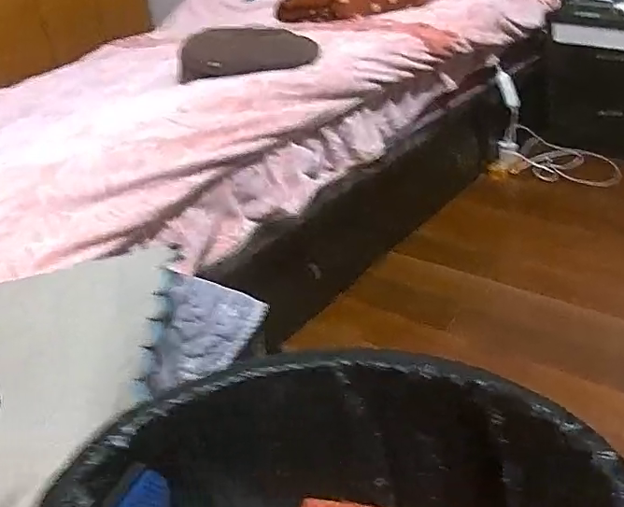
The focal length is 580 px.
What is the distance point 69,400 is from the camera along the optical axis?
409mm

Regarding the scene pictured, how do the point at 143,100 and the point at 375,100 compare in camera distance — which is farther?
the point at 375,100

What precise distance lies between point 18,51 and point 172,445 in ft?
11.05

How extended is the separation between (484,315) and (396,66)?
1.939 feet

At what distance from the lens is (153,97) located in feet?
3.61

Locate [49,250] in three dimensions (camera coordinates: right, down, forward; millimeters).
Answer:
(-397, -12, 799)

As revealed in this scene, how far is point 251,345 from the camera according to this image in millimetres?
691

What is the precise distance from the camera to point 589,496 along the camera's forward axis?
0.25 m

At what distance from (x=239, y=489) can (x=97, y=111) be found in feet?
3.21

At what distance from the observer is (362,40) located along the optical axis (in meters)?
1.27

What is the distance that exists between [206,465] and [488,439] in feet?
0.61

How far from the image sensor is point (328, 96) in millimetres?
1149

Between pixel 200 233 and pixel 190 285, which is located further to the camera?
pixel 200 233

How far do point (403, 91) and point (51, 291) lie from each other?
38.82 inches

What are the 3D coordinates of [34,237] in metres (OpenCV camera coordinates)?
(-0.427, -0.033, 0.804)

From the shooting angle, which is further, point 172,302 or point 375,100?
point 375,100

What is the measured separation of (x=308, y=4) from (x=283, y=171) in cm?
77.9

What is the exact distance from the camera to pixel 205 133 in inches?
38.97

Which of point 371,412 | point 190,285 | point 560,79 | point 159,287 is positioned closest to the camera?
point 371,412

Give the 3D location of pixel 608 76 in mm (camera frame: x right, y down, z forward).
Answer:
(861, -557, 1495)

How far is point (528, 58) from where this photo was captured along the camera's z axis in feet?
5.41

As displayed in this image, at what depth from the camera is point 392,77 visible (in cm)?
124.4

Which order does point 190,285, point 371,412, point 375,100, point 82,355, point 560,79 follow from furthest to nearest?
point 560,79
point 375,100
point 190,285
point 82,355
point 371,412
